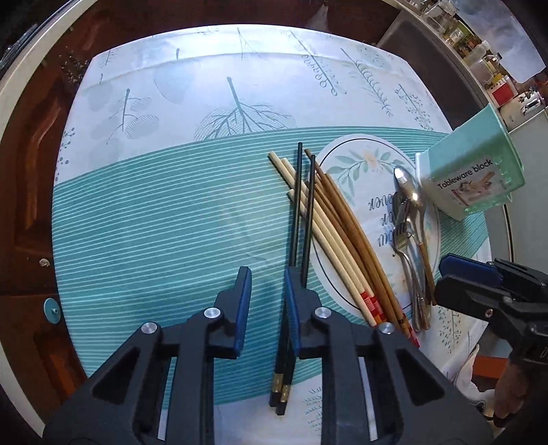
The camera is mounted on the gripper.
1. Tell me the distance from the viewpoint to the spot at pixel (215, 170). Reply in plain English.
I'd estimate 20.9 cm.
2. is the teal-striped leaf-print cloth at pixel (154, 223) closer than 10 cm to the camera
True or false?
false
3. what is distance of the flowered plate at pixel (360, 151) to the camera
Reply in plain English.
Estimated at 25.3 cm.
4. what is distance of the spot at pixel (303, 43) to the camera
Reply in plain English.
It's 31.1 cm away.
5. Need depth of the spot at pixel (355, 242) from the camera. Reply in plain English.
20.1 cm, roughly.
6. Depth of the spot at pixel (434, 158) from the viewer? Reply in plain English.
Roughly 22.8 cm from the viewpoint.
